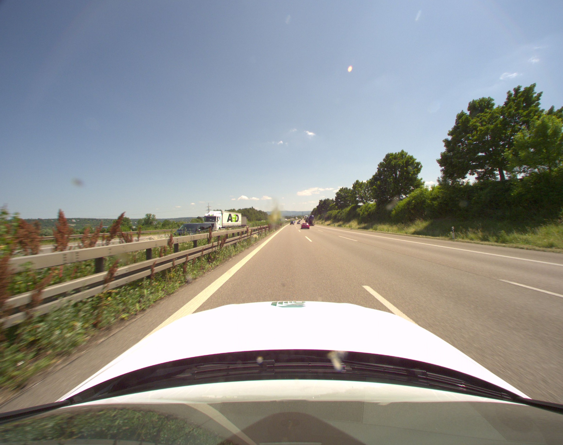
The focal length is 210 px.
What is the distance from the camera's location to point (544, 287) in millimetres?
4776

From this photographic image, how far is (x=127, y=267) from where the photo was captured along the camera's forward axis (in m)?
4.30

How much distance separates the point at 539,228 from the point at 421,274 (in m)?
15.6

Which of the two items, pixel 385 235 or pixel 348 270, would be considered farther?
pixel 385 235

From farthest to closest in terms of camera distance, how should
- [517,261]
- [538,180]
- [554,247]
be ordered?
1. [538,180]
2. [554,247]
3. [517,261]

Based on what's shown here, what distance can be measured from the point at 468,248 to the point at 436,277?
331 inches

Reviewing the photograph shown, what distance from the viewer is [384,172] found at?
42.0 m

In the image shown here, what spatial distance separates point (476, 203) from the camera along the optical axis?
21.6 meters

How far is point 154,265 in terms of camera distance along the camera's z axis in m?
4.20

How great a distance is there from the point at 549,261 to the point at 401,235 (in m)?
16.4

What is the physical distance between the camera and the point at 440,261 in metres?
8.03

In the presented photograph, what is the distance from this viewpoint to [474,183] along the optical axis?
25616 millimetres

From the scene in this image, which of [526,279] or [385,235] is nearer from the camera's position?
[526,279]

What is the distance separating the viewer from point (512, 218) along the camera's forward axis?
17.8 meters

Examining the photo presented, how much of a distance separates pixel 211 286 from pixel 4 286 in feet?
11.1

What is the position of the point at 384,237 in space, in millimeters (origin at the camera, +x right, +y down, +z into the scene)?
(9724, 1566, 20657)

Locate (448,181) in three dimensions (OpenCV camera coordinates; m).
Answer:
(19.46, -4.67, 25.15)

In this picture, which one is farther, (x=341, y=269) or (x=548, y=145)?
(x=548, y=145)

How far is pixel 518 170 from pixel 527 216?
375 centimetres

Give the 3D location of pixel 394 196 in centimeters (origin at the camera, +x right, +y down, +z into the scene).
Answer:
(2099, -463, 4061)

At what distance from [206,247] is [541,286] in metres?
9.33

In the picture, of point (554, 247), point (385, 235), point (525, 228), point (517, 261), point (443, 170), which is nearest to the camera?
point (517, 261)

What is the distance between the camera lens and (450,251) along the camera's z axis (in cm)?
1055
